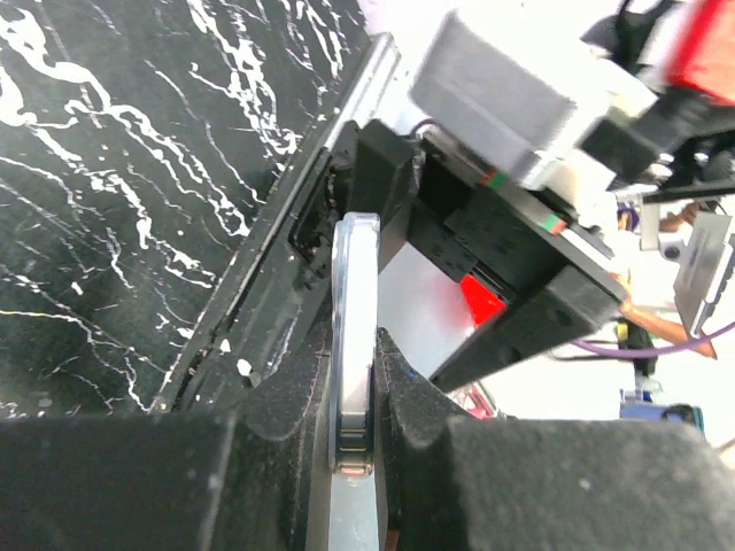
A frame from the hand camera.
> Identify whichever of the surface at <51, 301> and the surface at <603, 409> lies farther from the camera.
the surface at <603, 409>
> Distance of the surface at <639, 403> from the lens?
1968 mm
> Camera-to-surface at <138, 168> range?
317 mm
